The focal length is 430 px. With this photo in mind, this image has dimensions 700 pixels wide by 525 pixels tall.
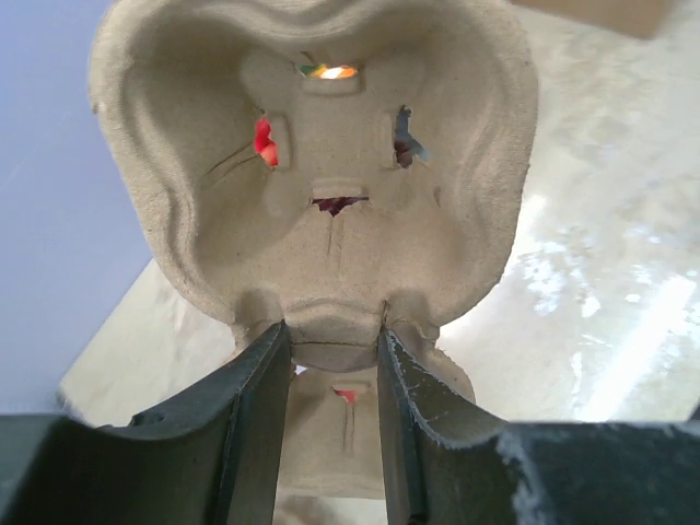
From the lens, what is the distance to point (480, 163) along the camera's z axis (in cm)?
10.5

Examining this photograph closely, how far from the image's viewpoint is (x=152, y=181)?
0.359ft

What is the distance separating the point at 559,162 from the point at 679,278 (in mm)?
198

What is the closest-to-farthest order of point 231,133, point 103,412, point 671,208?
1. point 231,133
2. point 671,208
3. point 103,412

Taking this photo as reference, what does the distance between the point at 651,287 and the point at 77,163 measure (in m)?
0.704

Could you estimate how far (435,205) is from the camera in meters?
0.127

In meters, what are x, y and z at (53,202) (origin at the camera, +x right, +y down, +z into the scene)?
(-0.373, -0.077, 0.517)

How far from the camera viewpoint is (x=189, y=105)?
11.3 cm

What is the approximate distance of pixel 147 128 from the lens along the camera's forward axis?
10.4 centimetres

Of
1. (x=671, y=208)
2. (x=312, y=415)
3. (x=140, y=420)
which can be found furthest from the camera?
(x=671, y=208)

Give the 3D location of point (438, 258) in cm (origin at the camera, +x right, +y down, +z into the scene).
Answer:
(2.5, -0.2, 13.1)

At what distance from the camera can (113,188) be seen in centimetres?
57.0

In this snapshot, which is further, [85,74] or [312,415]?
[85,74]

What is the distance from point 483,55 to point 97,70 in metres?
0.085

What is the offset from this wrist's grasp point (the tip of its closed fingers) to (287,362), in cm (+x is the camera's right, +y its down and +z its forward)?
(-1.4, 0.6, -1.4)

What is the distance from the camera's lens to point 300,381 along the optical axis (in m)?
0.159

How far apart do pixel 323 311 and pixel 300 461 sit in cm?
6.9

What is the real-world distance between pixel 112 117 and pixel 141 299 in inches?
25.12

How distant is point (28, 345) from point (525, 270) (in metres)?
0.686

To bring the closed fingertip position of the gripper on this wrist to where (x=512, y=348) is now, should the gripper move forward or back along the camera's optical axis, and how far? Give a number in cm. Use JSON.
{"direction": "forward", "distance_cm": 36.8}

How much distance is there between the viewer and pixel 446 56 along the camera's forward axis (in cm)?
10.2

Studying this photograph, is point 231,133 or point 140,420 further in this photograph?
point 231,133

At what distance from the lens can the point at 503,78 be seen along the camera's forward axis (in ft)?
0.303

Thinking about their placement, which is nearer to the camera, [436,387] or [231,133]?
[436,387]

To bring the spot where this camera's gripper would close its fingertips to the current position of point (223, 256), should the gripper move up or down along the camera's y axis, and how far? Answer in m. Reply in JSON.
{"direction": "up", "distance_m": 0.027}

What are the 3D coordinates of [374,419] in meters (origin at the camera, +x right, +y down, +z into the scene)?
(0.007, 0.058, 0.160)

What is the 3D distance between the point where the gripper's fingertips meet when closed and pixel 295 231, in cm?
3.9
